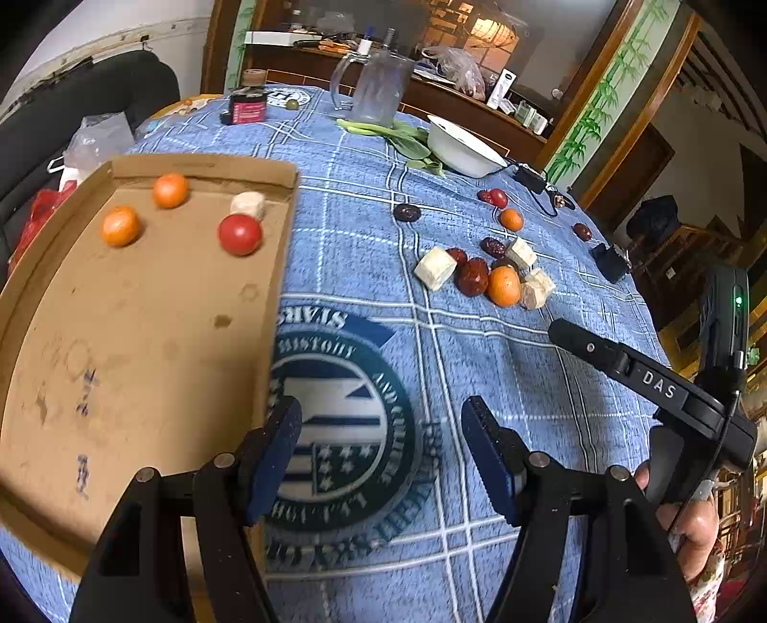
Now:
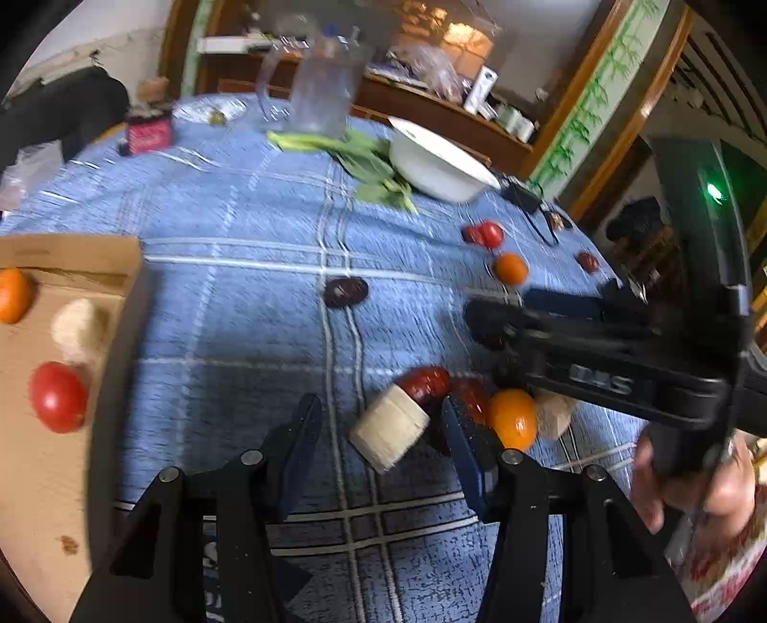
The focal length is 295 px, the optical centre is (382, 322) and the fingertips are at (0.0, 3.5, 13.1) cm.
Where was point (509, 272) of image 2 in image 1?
[509, 220]
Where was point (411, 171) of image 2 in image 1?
[443, 153]
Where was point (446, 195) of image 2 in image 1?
[467, 171]
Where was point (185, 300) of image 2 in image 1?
[313, 206]
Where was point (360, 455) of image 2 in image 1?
[419, 280]
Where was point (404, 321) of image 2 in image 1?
[440, 232]
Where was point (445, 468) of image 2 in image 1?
[465, 301]
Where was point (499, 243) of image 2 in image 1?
[504, 204]
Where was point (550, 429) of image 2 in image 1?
[531, 299]
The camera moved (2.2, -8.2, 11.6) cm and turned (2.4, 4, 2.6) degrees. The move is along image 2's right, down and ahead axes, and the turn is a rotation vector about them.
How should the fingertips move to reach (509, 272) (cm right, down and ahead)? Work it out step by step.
In image 1: (509, 220)
Lens distortion: too large to triangulate
Depth: about 24.9 cm
Right of the camera: about 11.6 cm
Down from the camera: about -4.6 cm
Offset = (right, down, depth) - fingertips = (11.6, -4.6, 24.9) - (0.0, 3.5, 13.1) = (11.6, -8.1, 11.8) cm
Between the fingers? no
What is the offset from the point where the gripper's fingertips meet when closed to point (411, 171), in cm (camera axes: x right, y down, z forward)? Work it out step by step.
In image 1: (443, 153)
Lens distortion: too large to triangulate
Depth: about 28.3 cm
Right of the camera: about 3.1 cm
Down from the camera: about -16.0 cm
Offset = (right, down, depth) - fingertips = (3.1, -16.0, 28.3) - (0.0, 3.5, 13.1) = (3.1, -19.5, 15.2) cm
Between the fingers? no
